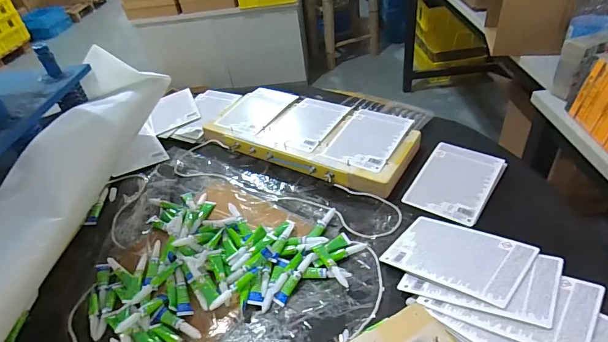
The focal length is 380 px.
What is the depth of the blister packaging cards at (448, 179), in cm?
64.3
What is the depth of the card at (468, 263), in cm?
50.6
